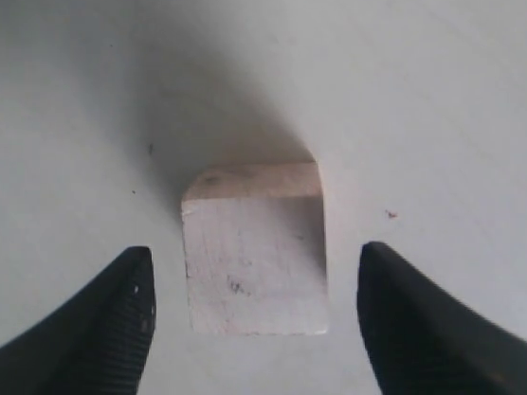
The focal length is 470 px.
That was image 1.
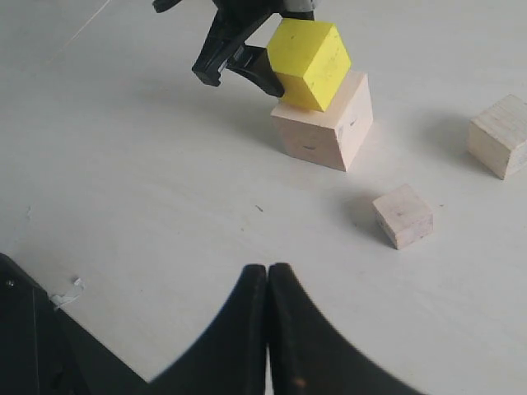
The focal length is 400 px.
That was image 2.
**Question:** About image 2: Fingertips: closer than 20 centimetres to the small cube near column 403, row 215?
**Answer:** No

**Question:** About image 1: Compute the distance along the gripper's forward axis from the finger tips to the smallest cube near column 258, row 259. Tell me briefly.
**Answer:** Roughly 0.8 centimetres ahead of the tips.

